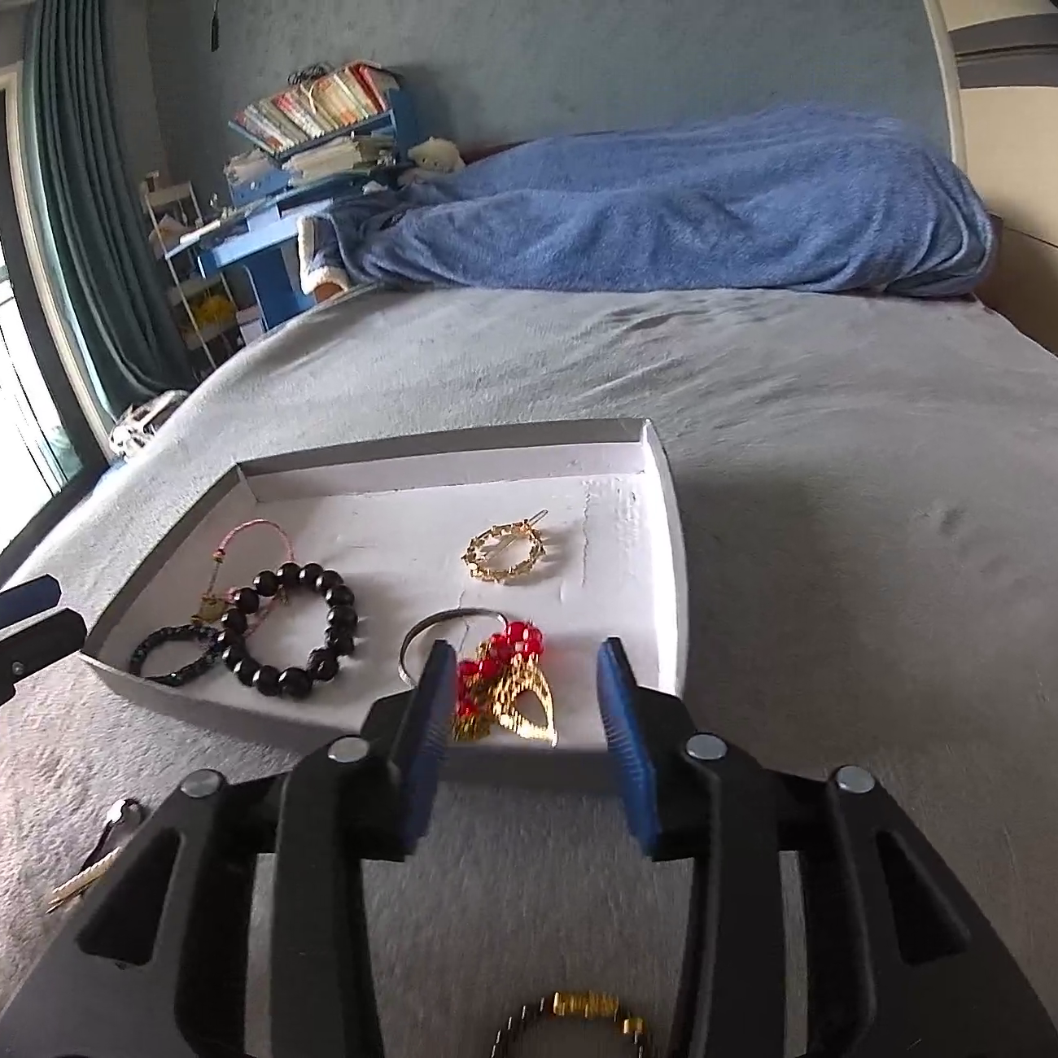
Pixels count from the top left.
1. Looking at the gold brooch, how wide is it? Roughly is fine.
About 4 cm.
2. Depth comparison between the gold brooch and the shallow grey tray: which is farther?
The gold brooch.
